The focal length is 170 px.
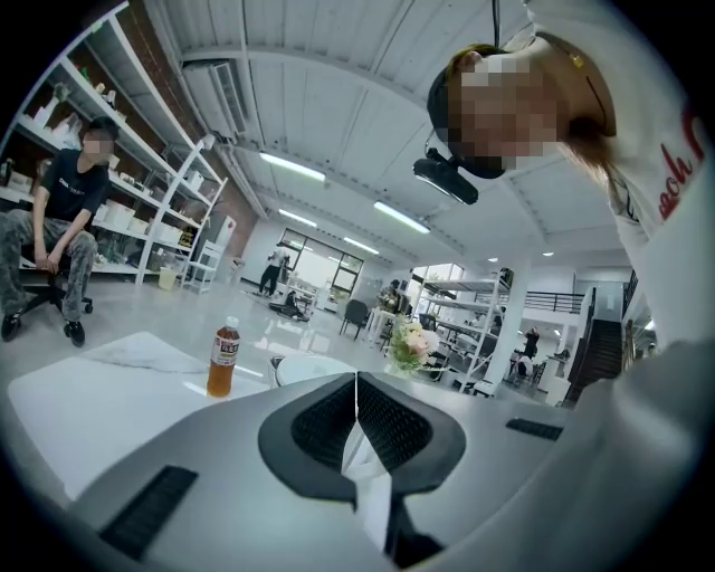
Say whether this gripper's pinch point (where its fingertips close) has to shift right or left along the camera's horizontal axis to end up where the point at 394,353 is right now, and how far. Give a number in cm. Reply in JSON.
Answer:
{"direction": "right", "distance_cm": 10.7}

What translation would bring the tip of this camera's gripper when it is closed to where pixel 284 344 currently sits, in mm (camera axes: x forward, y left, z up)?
(1869, 931, -673)

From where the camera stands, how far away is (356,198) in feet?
11.388

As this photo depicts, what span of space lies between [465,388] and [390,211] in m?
3.269

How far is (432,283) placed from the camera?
3.828 meters

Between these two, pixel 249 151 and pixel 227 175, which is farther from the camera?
pixel 227 175

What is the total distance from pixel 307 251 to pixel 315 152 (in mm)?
2838

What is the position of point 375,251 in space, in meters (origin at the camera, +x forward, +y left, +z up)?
(4.996, -0.559, 1.070)

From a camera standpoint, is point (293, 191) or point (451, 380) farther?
point (293, 191)

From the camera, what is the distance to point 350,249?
495.7cm

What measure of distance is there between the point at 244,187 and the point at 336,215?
2.640m

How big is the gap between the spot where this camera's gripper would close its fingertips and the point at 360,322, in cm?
321.3

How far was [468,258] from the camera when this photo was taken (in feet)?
11.701

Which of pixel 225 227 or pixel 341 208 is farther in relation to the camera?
pixel 341 208

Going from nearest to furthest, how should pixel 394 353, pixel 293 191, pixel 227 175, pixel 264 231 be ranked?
1. pixel 394 353
2. pixel 227 175
3. pixel 293 191
4. pixel 264 231

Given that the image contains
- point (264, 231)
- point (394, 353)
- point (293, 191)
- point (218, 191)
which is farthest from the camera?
point (264, 231)

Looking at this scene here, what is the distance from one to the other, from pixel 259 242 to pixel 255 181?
182.8 cm

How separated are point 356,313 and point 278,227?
3734mm

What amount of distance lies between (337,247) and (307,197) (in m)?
1.643

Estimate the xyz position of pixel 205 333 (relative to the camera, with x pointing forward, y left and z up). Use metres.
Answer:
(1.334, 1.541, -0.468)

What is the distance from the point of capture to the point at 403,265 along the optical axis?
516.8 cm

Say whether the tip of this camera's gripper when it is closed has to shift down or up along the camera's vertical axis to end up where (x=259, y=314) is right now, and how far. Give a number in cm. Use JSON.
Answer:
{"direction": "down", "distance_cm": 42.0}

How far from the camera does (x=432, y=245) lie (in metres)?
4.283

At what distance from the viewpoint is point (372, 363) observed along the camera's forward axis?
2.456m

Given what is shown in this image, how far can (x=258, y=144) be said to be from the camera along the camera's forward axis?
2.272 metres

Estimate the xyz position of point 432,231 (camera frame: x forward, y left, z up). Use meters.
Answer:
(3.483, -1.685, 1.243)

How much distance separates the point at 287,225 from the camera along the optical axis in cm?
487.6
